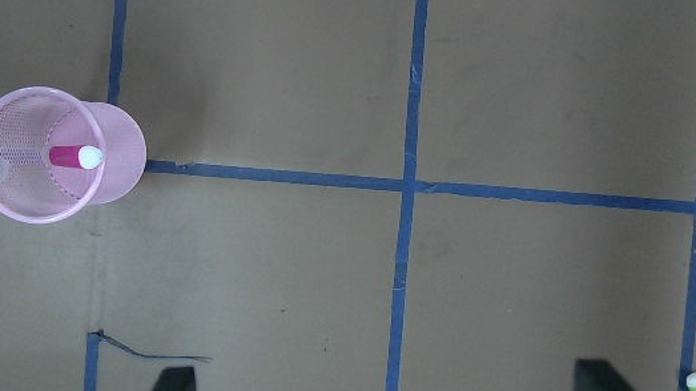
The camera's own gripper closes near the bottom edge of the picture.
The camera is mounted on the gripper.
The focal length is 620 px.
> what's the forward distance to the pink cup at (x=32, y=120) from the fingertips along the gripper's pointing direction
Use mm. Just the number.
297
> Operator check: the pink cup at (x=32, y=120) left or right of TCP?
left
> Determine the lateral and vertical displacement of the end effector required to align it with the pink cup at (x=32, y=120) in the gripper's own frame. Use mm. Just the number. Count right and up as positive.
[-235, 56]
